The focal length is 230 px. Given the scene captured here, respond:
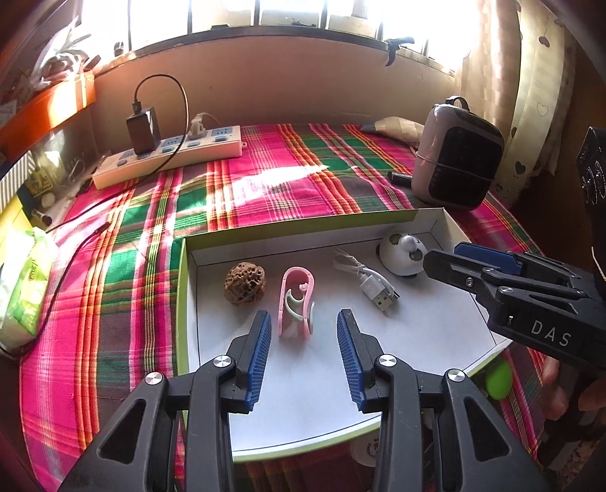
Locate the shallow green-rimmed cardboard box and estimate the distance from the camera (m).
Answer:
(303, 226), 0.178 m

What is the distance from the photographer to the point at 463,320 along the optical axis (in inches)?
6.46

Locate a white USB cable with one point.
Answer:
[366,278]

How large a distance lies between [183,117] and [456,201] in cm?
52.6

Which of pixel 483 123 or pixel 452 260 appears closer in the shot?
pixel 452 260

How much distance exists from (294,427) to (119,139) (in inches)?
23.54

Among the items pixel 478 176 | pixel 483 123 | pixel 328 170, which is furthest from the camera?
pixel 328 170

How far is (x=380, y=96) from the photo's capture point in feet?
1.46

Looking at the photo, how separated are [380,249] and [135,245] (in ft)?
0.78

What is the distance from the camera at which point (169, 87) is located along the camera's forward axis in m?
0.33

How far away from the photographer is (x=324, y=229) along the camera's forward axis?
0.613ft

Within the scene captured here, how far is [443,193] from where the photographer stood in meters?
0.24

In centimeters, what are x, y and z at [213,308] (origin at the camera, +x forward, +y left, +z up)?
(15.8, 6.5, -3.7)

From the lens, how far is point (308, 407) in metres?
0.12

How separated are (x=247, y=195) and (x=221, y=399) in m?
0.22

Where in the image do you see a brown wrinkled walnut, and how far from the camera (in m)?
(244,283), 0.145 m

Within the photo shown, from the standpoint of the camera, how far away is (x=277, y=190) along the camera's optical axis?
25.3 cm

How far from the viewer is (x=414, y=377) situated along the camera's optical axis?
66 millimetres

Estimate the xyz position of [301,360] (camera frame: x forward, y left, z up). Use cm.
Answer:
(14.1, 0.1, -6.7)

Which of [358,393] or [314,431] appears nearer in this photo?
[358,393]
